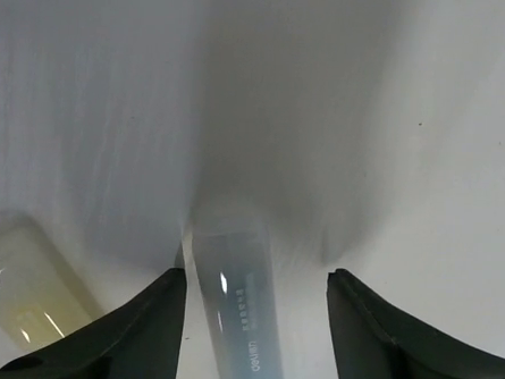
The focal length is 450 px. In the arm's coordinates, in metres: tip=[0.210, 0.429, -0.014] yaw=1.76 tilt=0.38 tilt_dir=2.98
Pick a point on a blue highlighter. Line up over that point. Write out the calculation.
Blue highlighter: at (230, 251)
Going straight down, the gripper lands at: (252, 266)
Error right in the image ≈ -0.008 m
Error up in the image ≈ 0.008 m
Image right, in the arm's axes = (cos(yaw), sin(yaw)) = (cos(1.76), sin(1.76)) = (-0.188, 0.982)
Image up, in the arm's axes = (-sin(yaw), cos(yaw)) = (-0.982, -0.188)
Move = error right × image right + error up × image up = -0.008 × (-0.188, 0.982) + 0.008 × (-0.982, -0.188) = (-0.006, -0.009) m
Goal = tip + move = (0.210, 0.429) + (-0.006, -0.009) = (0.204, 0.420) m
Distance to move = √((-0.006)² + (-0.009)²) = 0.011 m
Already lined up (within 0.02 m)? 0.011 < 0.02, so yes
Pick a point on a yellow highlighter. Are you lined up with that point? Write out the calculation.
Yellow highlighter: at (14, 271)
Going straight down, the gripper lands at: (252, 266)
Error right in the image ≈ -0.077 m
Error up in the image ≈ 0.007 m
Image right, in the arm's axes = (cos(yaw), sin(yaw)) = (cos(1.76), sin(1.76)) = (-0.188, 0.982)
Image up, in the arm's axes = (-sin(yaw), cos(yaw)) = (-0.982, -0.188)
Move = error right × image right + error up × image up = -0.077 × (-0.188, 0.982) + 0.007 × (-0.982, -0.188) = (0.008, -0.077) m
Goal = tip + move = (0.210, 0.429) + (0.008, -0.077) = (0.218, 0.352) m
Distance to move = √(0.008² + (-0.077)²) = 0.077 m
Lined up (within 0.02 m)? 0.077 ≥ 0.02, so no
